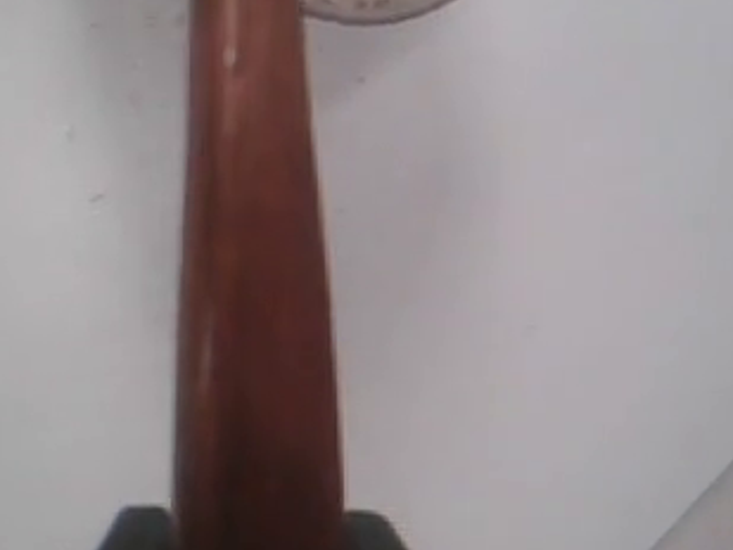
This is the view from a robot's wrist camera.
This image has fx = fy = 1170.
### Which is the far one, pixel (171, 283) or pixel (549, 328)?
pixel (549, 328)

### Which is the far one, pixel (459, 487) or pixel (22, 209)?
pixel (459, 487)

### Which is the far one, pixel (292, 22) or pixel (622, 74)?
pixel (622, 74)

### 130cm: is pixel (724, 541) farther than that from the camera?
No

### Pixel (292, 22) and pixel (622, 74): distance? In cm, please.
35.4

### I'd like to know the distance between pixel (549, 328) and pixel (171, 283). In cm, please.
18.2

